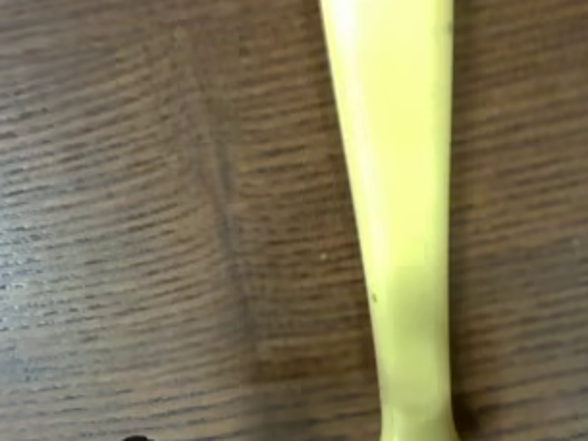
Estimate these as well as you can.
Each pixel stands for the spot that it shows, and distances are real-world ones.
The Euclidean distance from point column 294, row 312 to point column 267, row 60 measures 4 cm.
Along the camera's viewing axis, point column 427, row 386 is 10 cm out.
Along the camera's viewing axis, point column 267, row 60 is 11 cm out.
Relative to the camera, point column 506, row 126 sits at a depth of 10 cm.
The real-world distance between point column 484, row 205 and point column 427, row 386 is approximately 3 cm.
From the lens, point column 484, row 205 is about 11 cm away.
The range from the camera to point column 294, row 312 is 11 cm.
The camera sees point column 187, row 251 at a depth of 11 cm.
